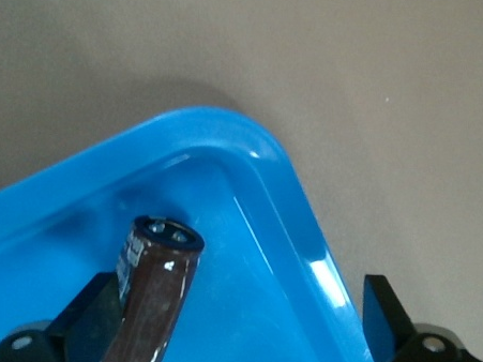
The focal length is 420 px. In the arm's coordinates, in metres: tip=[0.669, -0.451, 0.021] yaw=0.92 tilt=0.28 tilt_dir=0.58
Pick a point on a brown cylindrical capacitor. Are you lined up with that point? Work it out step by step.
Brown cylindrical capacitor: pixel (148, 304)
Where the gripper would land: (230, 272)
Error right in the image: about -0.035 m
Error up in the image: about 0.006 m (measured in the arm's xy plane; from this camera angle, the point appears below the landing spot)
Image right, in the arm's axes = (cos(yaw), sin(yaw)) = (cos(0.92), sin(0.92)) = (0.606, 0.796)
Image up, in the arm's axes = (-sin(yaw), cos(yaw)) = (-0.796, 0.606)
Move = error right * image right + error up * image up = -0.035 * (0.606, 0.796) + 0.006 * (-0.796, 0.606) = (-0.026, -0.024) m
Goal = tip + move = (0.669, -0.451) + (-0.026, -0.024) = (0.643, -0.475) m
Distance to move = sqrt((-0.026)^2 + (-0.024)^2) = 0.035 m
Lined up (within 0.02 m)? 0.035 >= 0.02, so no
